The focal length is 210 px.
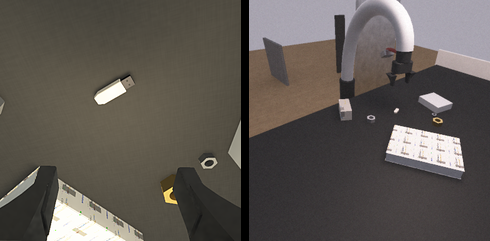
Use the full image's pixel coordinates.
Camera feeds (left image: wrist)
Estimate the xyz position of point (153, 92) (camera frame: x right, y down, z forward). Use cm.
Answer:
(3.7, -3.3, 24.7)

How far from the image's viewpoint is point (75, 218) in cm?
30.4

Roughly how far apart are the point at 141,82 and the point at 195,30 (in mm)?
71

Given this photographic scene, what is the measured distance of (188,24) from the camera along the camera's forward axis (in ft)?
0.70

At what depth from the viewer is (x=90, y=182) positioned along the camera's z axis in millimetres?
316

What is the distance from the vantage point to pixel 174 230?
1.304ft

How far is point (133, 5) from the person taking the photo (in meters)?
0.20

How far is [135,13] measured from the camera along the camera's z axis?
202 millimetres

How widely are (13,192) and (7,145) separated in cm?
8.6

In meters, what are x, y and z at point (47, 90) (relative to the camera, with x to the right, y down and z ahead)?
(-0.084, -0.034, 0.233)

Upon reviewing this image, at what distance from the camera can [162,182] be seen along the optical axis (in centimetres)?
32.2

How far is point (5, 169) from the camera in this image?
29.0cm

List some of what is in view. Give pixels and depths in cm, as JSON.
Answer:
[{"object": "book", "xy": [76, 216], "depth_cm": 30.2}, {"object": "plug", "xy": [114, 90], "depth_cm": 23.0}]
